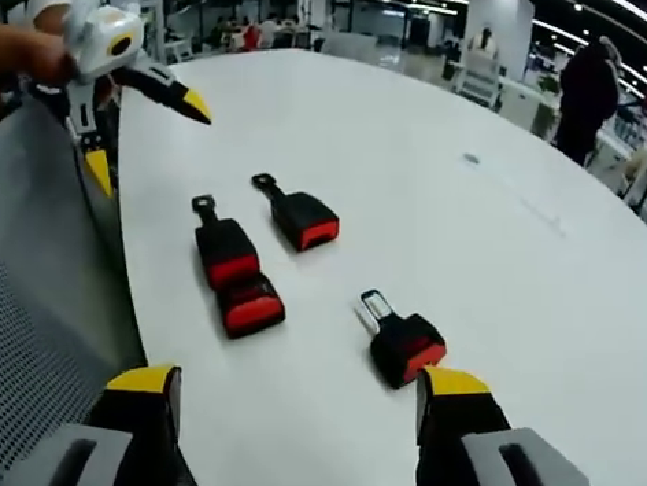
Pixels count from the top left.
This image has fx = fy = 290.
camera-to-surface at (230,7) distance (mm) = 4396
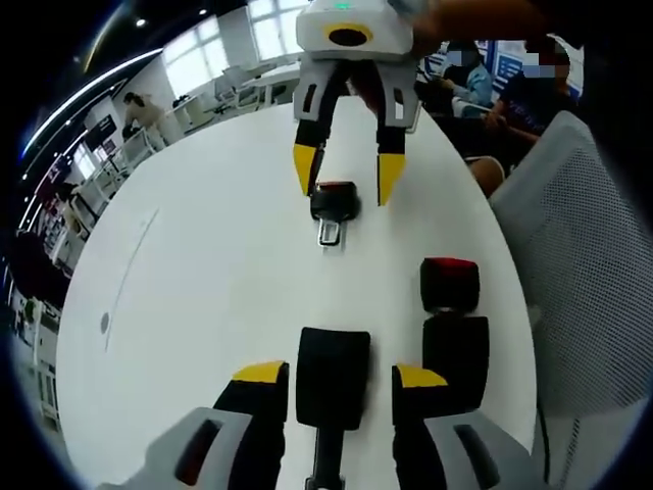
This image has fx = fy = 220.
camera-to-surface at (225,311) distance (mm) = 201
